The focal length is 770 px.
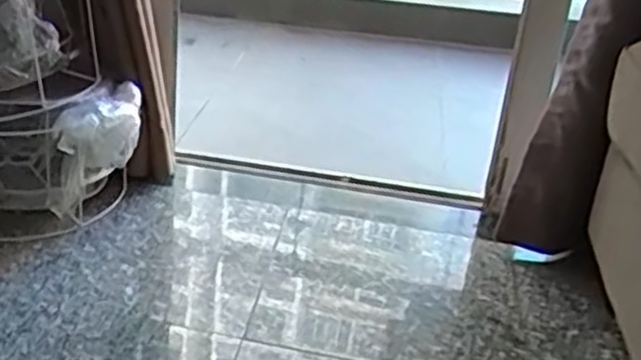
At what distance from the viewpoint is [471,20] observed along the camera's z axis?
2.38 meters

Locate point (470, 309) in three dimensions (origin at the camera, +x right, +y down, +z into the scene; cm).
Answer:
(22.2, 19.3, 122.8)

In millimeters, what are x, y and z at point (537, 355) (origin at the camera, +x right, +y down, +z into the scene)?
(300, 244, 1157)

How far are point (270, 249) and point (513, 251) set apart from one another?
1.374ft

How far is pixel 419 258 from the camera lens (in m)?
1.35

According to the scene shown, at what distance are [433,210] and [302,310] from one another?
1.300 feet

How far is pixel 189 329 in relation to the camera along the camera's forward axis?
1.10 meters

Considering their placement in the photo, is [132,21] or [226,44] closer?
[132,21]

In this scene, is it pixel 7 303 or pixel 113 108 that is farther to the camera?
pixel 113 108

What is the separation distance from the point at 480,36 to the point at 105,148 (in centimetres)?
154.7

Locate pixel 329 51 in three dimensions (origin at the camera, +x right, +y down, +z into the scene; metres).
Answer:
(0.021, -0.330, 1.976)

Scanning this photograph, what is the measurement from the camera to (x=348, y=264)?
1303 mm

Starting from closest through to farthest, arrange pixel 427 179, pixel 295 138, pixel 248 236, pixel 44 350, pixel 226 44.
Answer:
pixel 44 350 < pixel 248 236 < pixel 427 179 < pixel 295 138 < pixel 226 44

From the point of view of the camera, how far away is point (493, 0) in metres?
2.28

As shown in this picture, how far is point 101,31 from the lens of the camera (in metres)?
1.28

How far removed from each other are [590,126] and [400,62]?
2.659ft

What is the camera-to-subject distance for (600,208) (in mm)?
1251

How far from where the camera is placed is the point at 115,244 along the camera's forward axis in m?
1.26

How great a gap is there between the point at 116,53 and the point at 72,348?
0.51 meters

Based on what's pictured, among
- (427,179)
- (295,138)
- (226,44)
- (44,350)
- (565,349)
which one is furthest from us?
(226,44)

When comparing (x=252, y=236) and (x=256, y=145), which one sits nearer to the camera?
(x=252, y=236)

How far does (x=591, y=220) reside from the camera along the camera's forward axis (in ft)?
4.21

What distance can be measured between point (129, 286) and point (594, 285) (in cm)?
73.5
